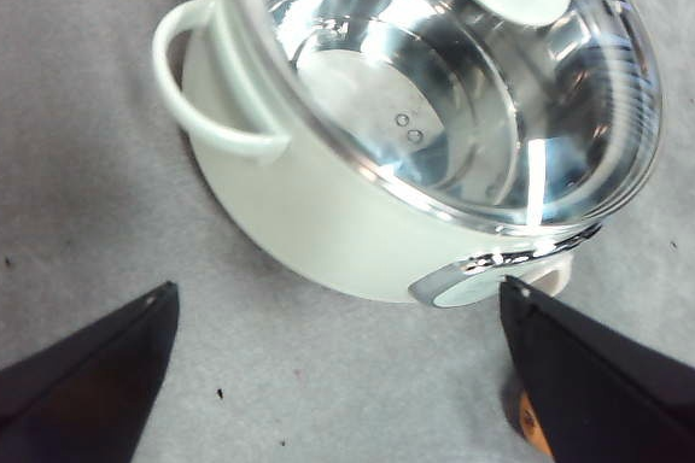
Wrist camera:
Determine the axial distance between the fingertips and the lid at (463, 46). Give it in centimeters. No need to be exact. Roughly 28 cm.
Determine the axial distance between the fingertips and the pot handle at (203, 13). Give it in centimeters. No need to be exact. Roughly 13 cm.
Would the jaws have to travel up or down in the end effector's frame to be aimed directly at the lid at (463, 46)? To aim directly at the lid at (463, 46), the end effector must shift, in its own frame, up.
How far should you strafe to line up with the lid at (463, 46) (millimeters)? I'd say 87 mm right.
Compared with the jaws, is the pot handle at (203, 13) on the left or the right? The pot handle at (203, 13)? left.
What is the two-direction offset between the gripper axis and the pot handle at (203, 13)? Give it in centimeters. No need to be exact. It's 6 cm left and 6 cm up in the gripper's frame.
